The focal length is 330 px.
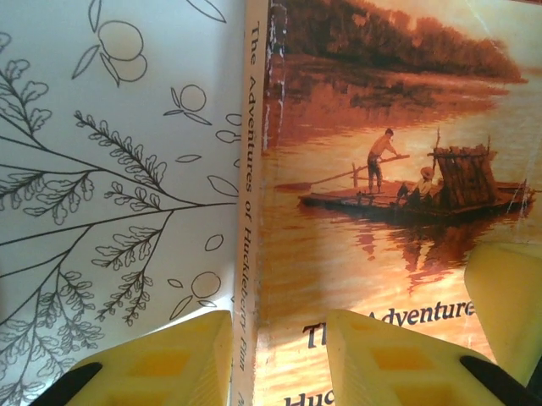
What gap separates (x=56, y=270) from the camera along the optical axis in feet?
0.272

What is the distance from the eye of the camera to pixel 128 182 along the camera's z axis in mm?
85

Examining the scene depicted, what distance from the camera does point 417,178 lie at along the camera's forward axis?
9.7 cm

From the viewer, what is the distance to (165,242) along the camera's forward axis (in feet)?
0.305

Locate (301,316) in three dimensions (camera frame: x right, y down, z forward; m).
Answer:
(0.008, 0.033, 0.095)

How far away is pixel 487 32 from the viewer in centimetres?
9.1

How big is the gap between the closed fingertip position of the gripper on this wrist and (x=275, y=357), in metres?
0.011

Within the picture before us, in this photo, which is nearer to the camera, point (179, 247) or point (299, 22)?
point (299, 22)

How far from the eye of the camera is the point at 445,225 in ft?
0.347

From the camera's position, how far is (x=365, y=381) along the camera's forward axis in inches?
2.28

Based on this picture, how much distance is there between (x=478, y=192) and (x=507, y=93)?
0.031 metres

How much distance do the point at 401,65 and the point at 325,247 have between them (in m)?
0.052

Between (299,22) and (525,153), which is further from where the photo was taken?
(525,153)

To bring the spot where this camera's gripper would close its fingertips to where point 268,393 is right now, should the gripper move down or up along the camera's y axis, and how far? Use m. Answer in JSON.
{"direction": "down", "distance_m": 0.022}

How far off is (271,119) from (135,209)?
0.141 ft

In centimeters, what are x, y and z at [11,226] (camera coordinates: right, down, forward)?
(-6.2, 0.5, 7.6)

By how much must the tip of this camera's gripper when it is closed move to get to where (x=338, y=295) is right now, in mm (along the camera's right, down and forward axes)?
(17, -7, 5)

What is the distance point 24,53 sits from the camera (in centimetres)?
7.0

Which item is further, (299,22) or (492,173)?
(492,173)

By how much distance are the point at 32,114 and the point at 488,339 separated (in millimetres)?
142

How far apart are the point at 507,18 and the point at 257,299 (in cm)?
10.5

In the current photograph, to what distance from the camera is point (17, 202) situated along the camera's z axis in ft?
0.249

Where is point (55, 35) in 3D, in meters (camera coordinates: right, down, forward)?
(-0.048, -0.037, 0.071)

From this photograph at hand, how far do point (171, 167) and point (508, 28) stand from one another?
102 millimetres

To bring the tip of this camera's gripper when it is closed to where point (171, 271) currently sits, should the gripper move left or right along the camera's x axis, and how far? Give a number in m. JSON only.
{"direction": "left", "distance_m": 0.032}
